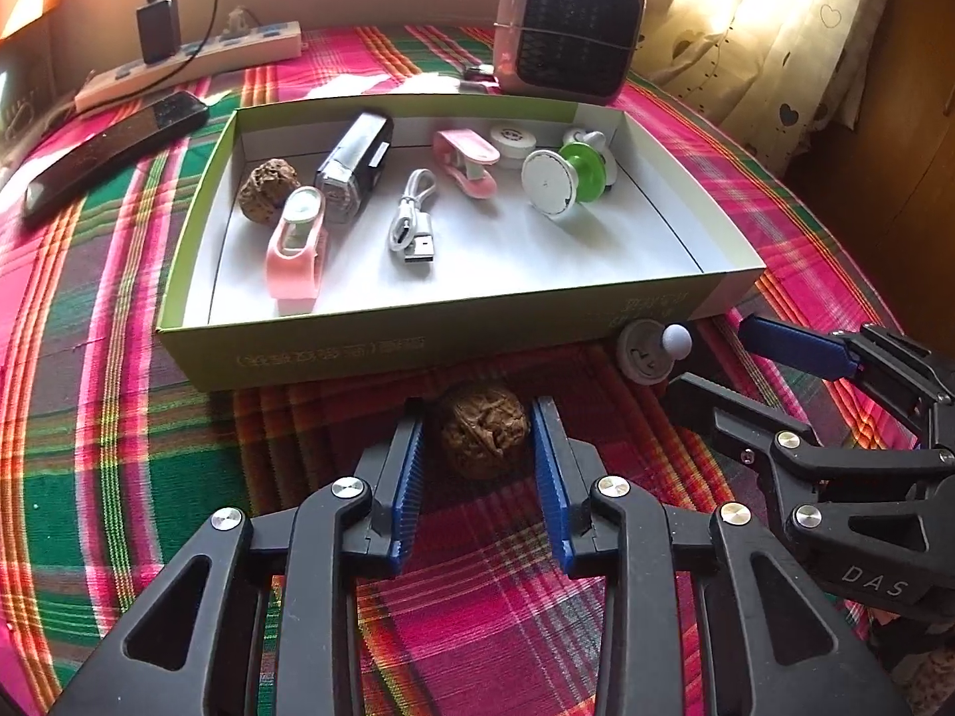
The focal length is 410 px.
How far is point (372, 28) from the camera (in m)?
0.402
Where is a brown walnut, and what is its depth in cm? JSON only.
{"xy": [486, 428], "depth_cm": 10.4}
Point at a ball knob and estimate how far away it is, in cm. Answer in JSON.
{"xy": [652, 353], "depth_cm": 13.9}
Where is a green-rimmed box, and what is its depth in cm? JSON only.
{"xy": [319, 342], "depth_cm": 10.8}
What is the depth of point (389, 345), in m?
0.118
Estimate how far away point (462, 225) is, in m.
0.185
